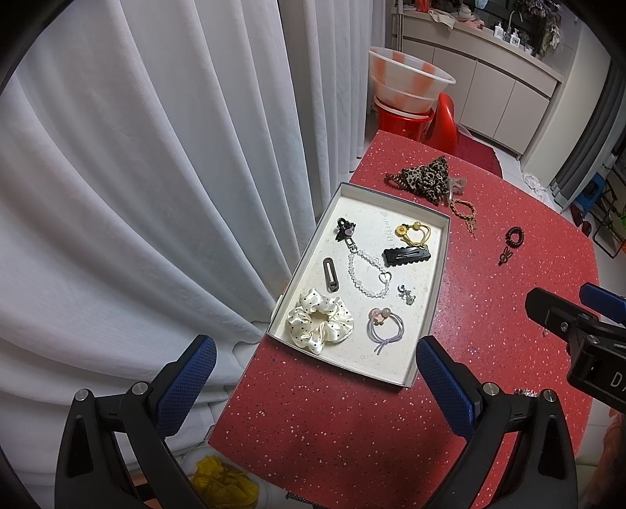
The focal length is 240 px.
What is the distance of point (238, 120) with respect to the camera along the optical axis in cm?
34.8

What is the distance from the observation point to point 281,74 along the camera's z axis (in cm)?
34.9

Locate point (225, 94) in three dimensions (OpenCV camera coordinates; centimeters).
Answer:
(-14.3, -28.0, 29.7)

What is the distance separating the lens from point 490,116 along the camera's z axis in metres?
1.10

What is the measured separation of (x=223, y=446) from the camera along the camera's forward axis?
27.8 centimetres

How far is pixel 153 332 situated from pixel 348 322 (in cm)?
38.7

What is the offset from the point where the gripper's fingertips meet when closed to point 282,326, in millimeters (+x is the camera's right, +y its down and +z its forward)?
(-47, 50, 215)

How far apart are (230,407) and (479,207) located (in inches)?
23.52

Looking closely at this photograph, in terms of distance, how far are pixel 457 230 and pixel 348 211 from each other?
0.21 metres

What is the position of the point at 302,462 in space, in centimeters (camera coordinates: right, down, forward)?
(-1.7, 27.7, 26.4)

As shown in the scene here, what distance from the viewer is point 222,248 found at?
0.44 meters

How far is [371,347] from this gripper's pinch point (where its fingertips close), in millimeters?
227

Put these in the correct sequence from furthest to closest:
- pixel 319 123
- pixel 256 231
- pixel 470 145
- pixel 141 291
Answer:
pixel 470 145 → pixel 319 123 → pixel 256 231 → pixel 141 291

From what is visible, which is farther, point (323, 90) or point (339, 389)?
point (323, 90)

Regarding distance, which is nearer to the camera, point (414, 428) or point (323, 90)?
point (414, 428)

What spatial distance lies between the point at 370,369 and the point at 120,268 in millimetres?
404

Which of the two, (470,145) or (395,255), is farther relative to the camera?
(470,145)

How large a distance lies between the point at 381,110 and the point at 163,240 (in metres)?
1.19

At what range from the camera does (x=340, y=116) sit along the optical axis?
0.74 metres

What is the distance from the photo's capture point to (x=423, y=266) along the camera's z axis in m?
0.37

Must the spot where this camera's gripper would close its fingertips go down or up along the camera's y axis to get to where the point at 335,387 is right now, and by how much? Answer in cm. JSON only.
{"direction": "down", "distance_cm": 13.2}

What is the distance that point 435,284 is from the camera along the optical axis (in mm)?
350

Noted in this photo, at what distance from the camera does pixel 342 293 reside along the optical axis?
1.195 feet

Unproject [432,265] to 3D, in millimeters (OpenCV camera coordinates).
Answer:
(197, -5, 372)

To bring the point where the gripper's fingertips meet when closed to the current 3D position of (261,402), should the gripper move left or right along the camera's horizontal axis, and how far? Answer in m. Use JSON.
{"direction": "left", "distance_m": 0.077}

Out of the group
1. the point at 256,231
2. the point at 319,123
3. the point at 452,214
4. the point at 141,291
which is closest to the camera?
the point at 141,291

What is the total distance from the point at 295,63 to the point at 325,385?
0.69m
